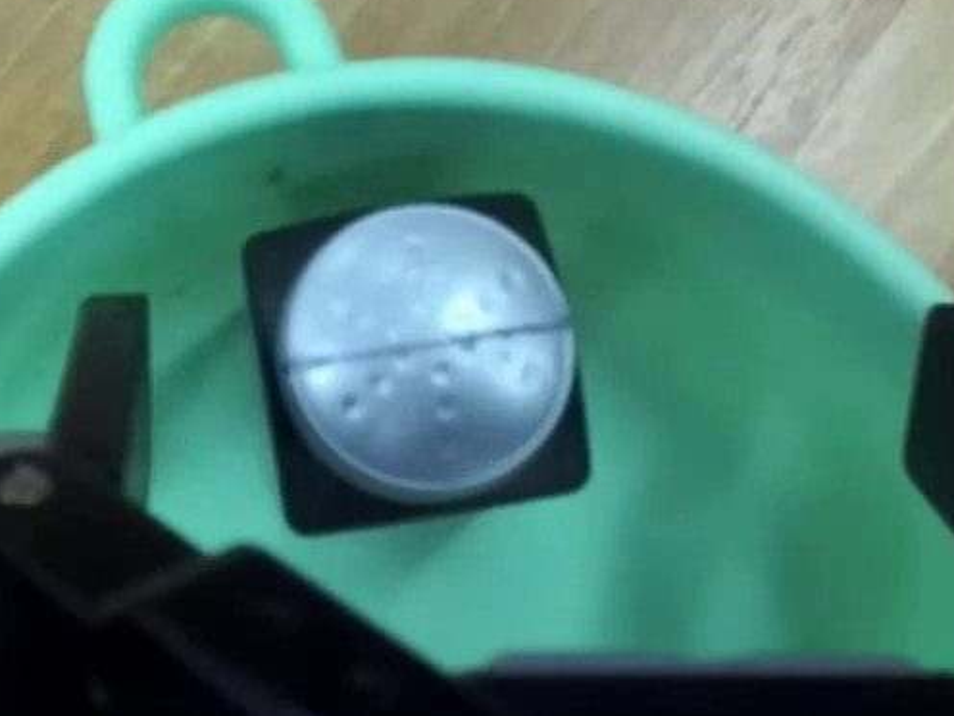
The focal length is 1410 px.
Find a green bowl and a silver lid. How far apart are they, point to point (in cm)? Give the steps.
Green bowl: at (751, 539), depth ≈ 19.9 cm
Silver lid: at (426, 341), depth ≈ 15.9 cm
Gap in the image plane ≈ 6.0 cm
Depth gap = 19.9 − 15.9 = 4.0 cm
Straight-line distance = √(gap in the image plane² + depth gap²) = √(6.0² + 4.0²) = 7.2 cm
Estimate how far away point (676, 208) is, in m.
0.180
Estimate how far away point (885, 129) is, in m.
0.224
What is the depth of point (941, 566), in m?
0.184
